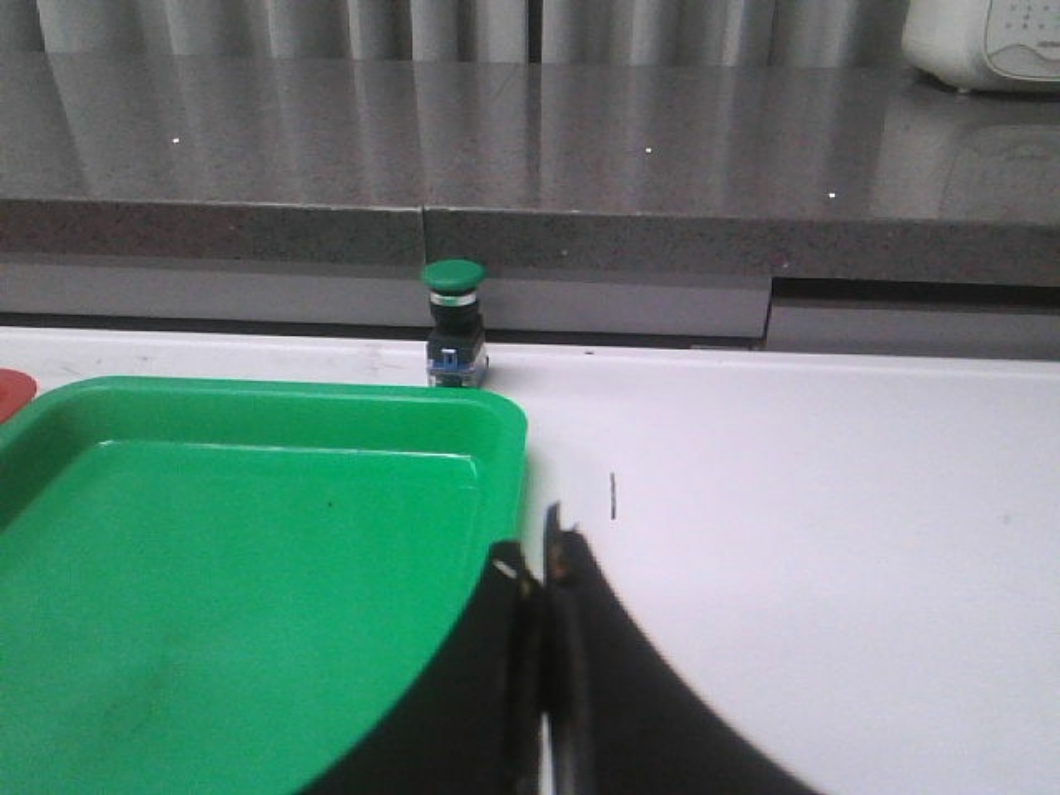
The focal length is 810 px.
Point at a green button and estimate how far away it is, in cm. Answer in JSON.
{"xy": [452, 320], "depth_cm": 47.8}
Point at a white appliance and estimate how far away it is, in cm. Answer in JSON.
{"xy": [984, 43], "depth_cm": 82.1}
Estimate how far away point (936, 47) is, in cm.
87.8
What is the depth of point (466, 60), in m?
1.111
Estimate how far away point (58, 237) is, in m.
0.542
